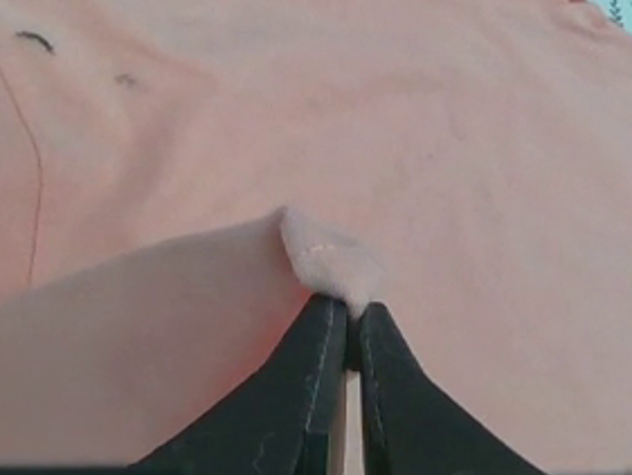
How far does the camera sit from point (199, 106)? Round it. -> 30cm or so.
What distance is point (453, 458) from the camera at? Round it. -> Roughly 8cm.
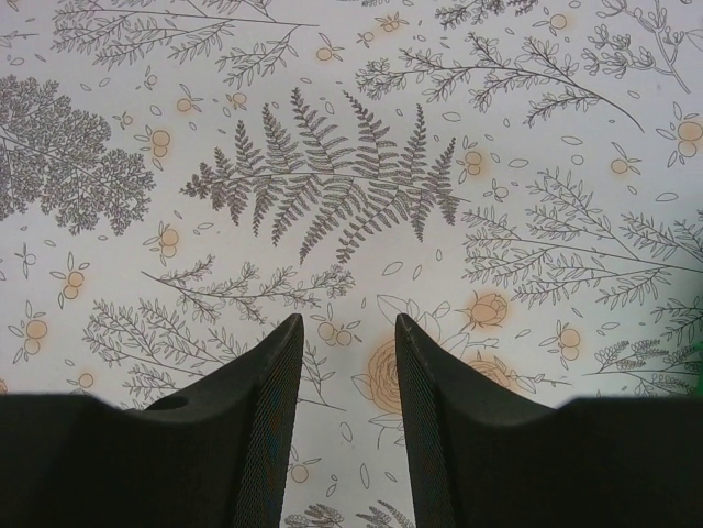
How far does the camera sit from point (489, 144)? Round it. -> 24cm or so.
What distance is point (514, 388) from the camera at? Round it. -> Roughly 23cm.
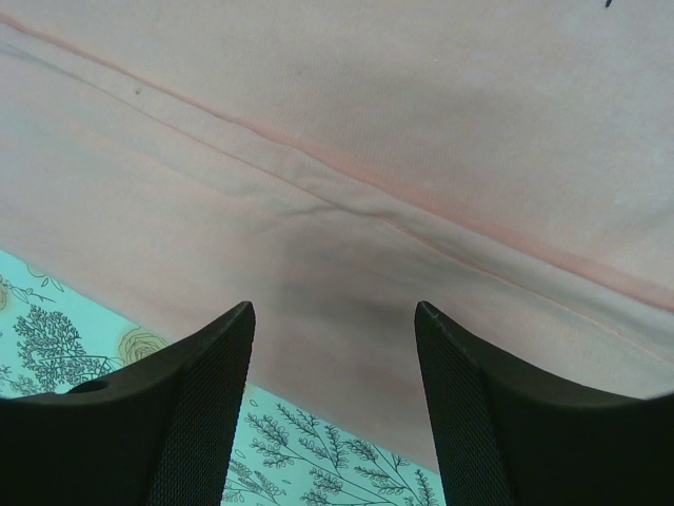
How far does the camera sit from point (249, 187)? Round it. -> 17cm or so.
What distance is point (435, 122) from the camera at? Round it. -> Roughly 15cm.
